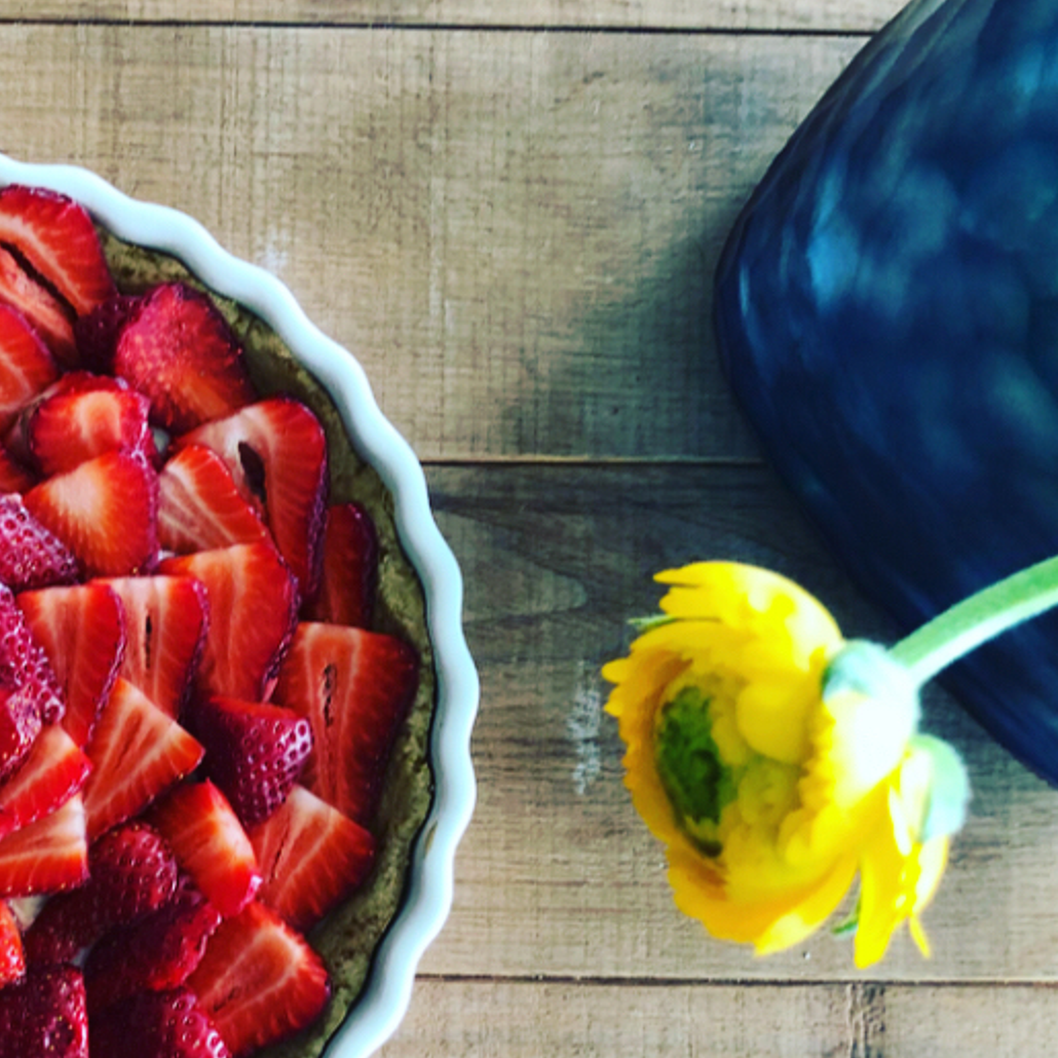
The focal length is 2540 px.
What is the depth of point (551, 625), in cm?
63.4
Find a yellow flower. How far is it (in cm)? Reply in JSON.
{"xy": [779, 765], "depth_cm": 44.6}
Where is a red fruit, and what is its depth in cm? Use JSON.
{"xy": [348, 709], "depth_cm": 57.3}
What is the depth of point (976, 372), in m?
0.505
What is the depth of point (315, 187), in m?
0.636
